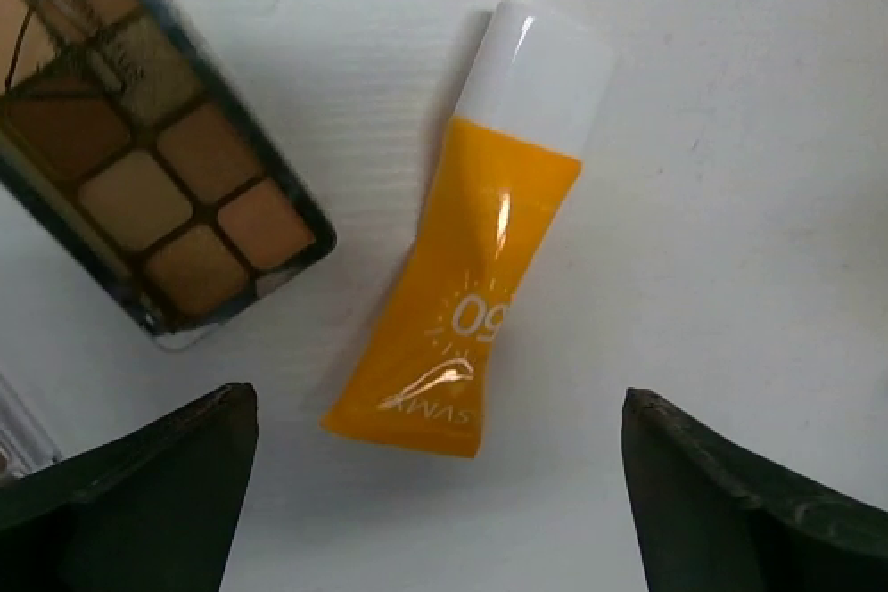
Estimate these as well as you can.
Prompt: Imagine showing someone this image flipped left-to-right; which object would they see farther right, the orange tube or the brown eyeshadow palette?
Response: The brown eyeshadow palette

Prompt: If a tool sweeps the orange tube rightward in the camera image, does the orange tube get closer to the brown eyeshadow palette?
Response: No

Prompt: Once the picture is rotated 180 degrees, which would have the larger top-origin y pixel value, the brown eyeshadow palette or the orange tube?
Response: The brown eyeshadow palette

